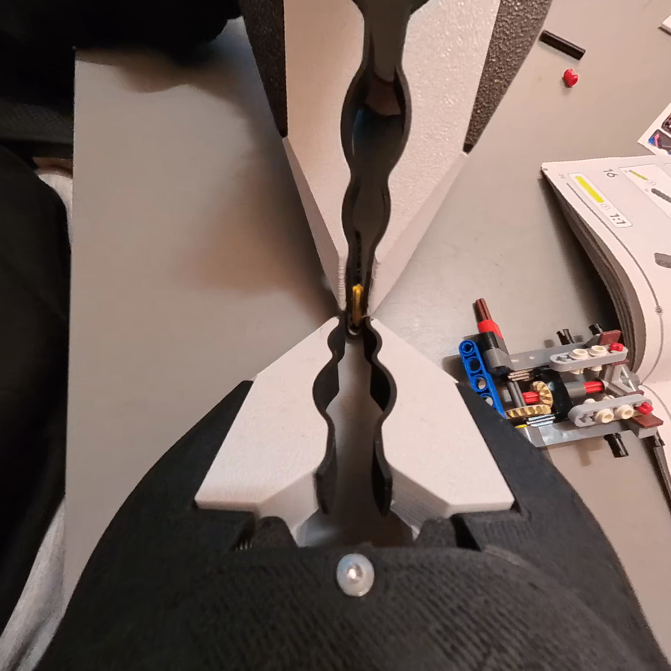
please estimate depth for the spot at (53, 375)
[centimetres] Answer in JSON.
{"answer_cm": 15.7}
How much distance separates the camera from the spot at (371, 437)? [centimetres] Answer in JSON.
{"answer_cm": 13.9}
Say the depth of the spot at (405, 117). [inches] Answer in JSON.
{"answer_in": 4.2}
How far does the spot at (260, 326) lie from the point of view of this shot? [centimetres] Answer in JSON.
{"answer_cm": 15.6}
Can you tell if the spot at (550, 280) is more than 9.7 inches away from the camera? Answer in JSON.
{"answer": false}
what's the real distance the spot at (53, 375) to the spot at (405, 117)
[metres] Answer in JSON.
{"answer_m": 0.183}
